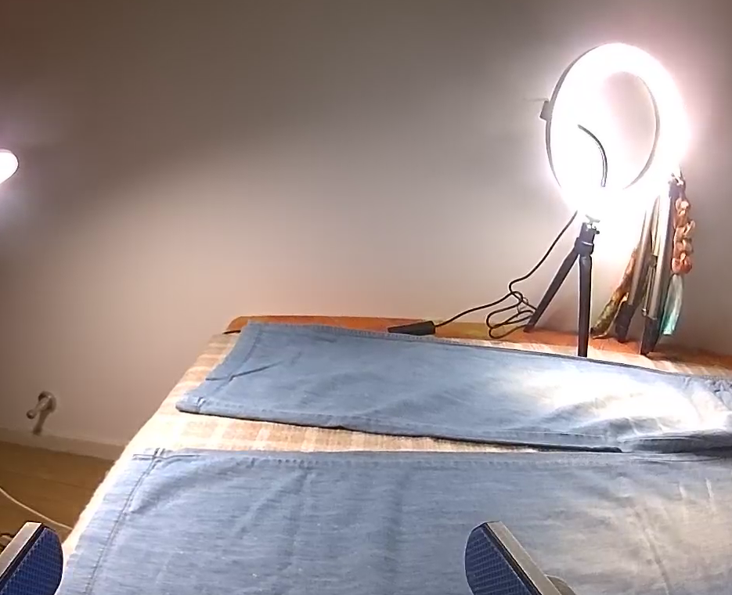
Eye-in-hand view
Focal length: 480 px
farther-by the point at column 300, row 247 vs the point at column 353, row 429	10.4 in.
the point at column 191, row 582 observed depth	10.3 in.
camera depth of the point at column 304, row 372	22.0 in.
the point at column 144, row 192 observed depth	27.3 in.
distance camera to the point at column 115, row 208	27.7 in.
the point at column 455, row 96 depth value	25.1 in.
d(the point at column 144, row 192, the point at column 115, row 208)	2.4 in.
